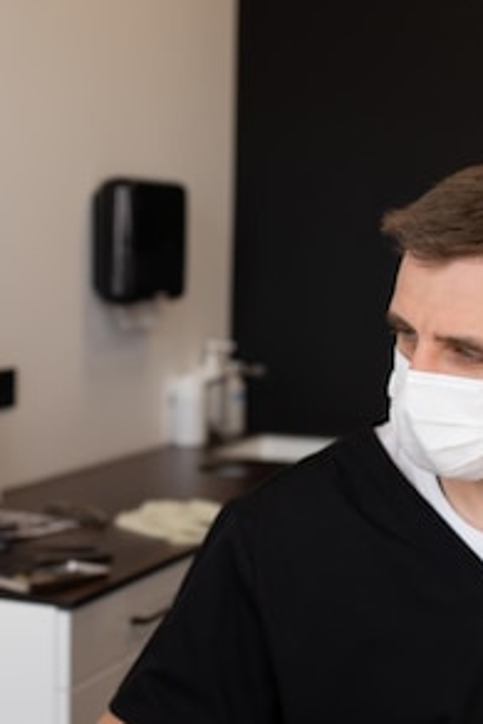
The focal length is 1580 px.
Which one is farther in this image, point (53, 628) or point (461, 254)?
point (53, 628)

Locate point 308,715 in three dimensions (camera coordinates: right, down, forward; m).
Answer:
(0.07, 0.38, 1.68)

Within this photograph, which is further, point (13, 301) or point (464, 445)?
point (13, 301)

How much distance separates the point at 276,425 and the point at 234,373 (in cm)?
22

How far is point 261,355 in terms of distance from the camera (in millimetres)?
4409

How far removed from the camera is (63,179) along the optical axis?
11.7ft

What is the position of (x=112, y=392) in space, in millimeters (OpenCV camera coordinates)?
(-314, 76, 3845)

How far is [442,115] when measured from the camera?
4.15 metres

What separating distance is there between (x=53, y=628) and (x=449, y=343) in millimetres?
1015

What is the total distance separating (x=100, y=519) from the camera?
10.1 ft

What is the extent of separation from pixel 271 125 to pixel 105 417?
103 cm

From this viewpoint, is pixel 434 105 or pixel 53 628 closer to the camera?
pixel 53 628

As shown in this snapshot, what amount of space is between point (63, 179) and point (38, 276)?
0.24 m

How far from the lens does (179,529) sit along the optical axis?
301cm

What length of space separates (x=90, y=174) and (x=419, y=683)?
7.39 ft

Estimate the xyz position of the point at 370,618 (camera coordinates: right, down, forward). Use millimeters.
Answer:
(136, 271, 1668)

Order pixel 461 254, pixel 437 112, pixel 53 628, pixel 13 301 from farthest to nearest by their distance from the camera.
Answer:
1. pixel 437 112
2. pixel 13 301
3. pixel 53 628
4. pixel 461 254

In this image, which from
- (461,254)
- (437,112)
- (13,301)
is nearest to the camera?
(461,254)

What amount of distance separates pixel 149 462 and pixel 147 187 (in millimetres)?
662

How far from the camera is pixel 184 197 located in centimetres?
393

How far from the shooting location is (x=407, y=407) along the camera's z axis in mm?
1664

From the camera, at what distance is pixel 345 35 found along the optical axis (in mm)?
4236

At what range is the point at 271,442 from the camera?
171 inches
